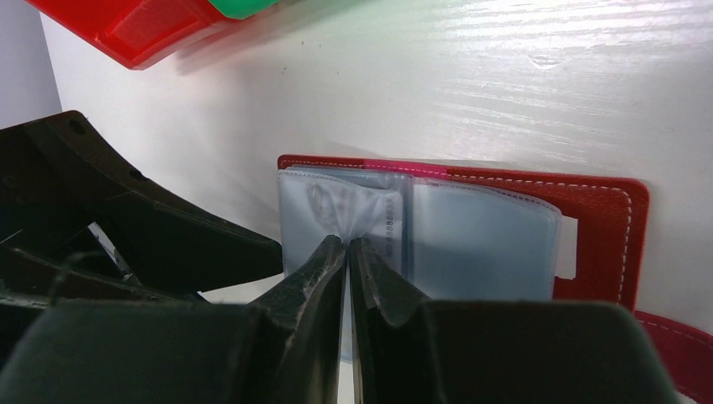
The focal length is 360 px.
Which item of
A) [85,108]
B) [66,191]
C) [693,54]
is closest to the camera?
[693,54]

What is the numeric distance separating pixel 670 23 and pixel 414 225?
95 millimetres

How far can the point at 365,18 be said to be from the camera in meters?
0.147

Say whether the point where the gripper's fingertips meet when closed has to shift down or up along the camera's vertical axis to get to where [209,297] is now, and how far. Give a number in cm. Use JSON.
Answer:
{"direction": "down", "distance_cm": 6.3}

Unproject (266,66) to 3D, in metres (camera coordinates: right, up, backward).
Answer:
(-0.047, 0.072, -0.193)

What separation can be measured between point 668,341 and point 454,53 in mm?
112

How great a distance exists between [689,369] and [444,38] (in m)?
0.128

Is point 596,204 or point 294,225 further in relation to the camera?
point 294,225

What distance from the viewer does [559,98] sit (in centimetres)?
11.0

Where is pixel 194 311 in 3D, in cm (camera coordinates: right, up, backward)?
(-1.5, -1.0, -3.3)

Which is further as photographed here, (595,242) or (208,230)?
(208,230)

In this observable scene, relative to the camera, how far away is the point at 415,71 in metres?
0.139

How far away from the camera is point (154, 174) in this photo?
32.7 cm

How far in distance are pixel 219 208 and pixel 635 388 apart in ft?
0.873

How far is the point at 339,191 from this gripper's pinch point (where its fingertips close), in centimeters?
2.5

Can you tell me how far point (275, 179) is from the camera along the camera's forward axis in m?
0.213

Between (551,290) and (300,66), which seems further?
(300,66)

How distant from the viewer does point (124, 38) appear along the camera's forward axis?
204 millimetres

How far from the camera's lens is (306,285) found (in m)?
0.090

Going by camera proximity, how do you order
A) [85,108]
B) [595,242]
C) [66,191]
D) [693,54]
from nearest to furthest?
[693,54] → [595,242] → [66,191] → [85,108]

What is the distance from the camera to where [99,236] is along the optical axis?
0.183 meters

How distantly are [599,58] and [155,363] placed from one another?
124 mm

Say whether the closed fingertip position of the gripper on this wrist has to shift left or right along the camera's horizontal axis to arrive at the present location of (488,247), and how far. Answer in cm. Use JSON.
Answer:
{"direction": "right", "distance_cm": 5.0}

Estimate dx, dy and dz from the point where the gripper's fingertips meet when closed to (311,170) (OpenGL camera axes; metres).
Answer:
(-0.018, 0.033, -0.027)

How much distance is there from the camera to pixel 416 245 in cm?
14.7

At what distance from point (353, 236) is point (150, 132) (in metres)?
0.244

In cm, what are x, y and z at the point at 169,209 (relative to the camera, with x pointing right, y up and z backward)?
(-8.5, -0.4, -16.6)
